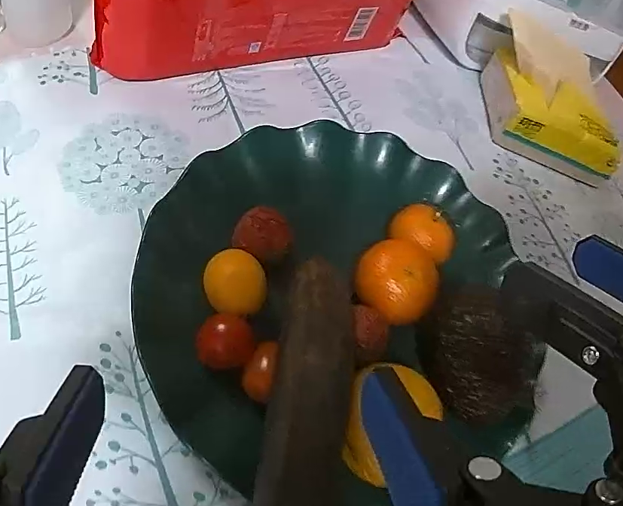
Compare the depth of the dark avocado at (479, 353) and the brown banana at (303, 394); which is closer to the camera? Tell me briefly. Looks like the brown banana.
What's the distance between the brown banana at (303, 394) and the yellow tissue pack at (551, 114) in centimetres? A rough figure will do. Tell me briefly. It's about 33 cm.
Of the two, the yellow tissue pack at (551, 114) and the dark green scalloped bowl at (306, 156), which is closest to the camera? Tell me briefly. The nearer one is the dark green scalloped bowl.
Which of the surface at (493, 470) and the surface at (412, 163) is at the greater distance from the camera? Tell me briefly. The surface at (412, 163) is deeper.
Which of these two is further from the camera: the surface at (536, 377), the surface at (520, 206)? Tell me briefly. The surface at (520, 206) sits farther back.
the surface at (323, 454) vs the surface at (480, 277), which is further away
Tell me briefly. The surface at (480, 277), it's more distant.
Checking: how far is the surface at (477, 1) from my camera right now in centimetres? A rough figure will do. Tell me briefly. I'd estimate 37 cm.
